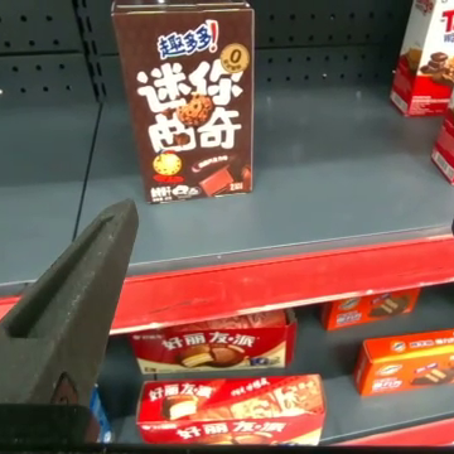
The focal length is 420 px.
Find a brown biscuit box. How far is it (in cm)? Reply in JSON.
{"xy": [186, 39], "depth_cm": 24.2}
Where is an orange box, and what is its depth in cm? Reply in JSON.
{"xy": [413, 361], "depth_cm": 51.8}
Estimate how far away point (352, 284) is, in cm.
27.7
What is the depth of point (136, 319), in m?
0.263
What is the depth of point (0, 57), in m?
0.418
